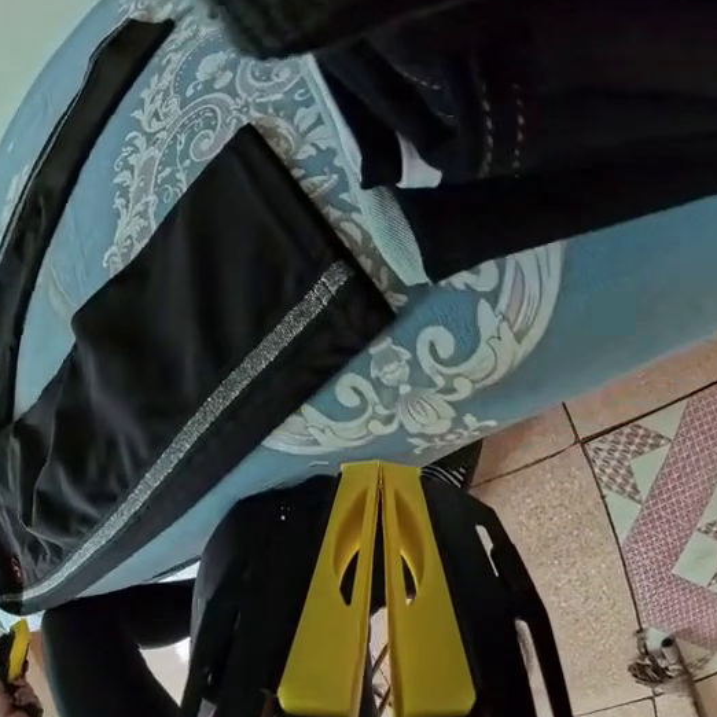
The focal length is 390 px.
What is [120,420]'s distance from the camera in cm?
24.1

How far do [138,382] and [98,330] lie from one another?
2.74 inches

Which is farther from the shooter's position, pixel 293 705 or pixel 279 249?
pixel 279 249

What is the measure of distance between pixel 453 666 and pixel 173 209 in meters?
0.278

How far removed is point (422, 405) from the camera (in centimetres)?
17.5

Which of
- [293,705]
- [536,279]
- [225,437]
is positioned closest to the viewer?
[293,705]

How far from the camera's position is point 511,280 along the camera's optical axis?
149 mm

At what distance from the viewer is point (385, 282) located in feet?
0.551

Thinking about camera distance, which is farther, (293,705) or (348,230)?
(348,230)

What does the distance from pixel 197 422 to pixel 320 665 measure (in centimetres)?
18.1

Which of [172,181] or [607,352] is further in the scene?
[172,181]

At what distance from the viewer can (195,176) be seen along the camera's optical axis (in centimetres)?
23.2

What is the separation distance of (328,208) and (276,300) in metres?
0.050

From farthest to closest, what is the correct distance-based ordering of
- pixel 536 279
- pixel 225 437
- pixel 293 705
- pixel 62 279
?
pixel 62 279 → pixel 225 437 → pixel 536 279 → pixel 293 705

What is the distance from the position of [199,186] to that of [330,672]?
0.258 m

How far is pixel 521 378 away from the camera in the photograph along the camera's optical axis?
162 millimetres

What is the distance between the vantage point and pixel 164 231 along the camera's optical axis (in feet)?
0.785

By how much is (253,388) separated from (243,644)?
148 millimetres

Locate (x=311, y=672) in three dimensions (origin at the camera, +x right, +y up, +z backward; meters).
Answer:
(-0.009, -0.052, -0.051)

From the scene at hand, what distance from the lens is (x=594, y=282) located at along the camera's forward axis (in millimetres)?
141

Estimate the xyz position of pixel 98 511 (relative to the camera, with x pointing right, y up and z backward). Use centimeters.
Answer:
(-21.5, -10.8, -25.7)

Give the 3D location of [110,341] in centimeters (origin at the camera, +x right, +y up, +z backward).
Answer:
(-17.7, 2.3, -25.3)

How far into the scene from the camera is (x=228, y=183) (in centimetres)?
21.5
